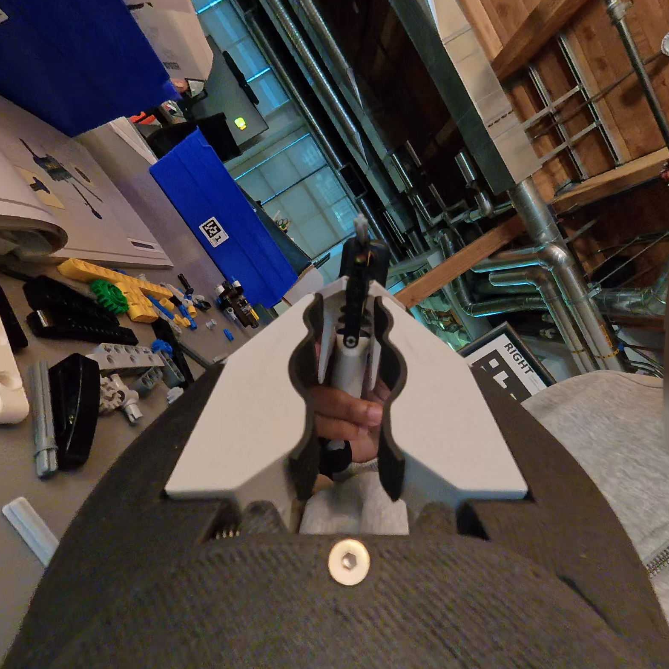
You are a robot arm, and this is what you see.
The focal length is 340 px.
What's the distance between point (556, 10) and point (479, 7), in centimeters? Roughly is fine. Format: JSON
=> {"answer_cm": 116}
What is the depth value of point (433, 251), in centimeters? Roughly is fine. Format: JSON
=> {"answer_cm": 473}
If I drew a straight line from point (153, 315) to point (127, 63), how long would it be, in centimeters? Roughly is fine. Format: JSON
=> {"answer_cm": 19}
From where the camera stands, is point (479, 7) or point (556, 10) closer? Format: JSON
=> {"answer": "point (556, 10)"}
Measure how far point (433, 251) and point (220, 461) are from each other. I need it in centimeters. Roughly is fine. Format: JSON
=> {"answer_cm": 502}
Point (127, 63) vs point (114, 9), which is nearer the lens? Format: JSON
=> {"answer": "point (114, 9)"}
